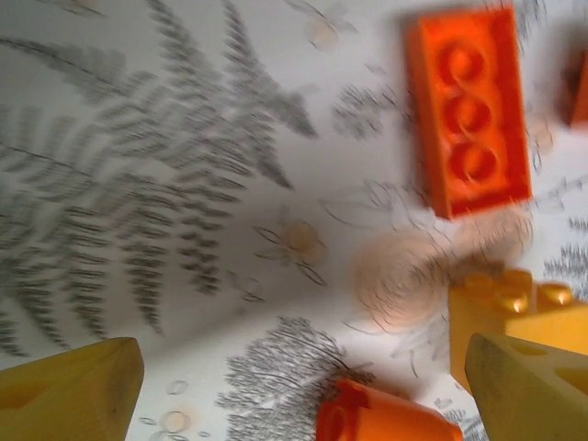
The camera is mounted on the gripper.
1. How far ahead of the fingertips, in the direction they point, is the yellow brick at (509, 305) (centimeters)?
2.0 centimeters
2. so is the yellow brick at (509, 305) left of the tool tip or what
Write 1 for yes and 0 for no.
0
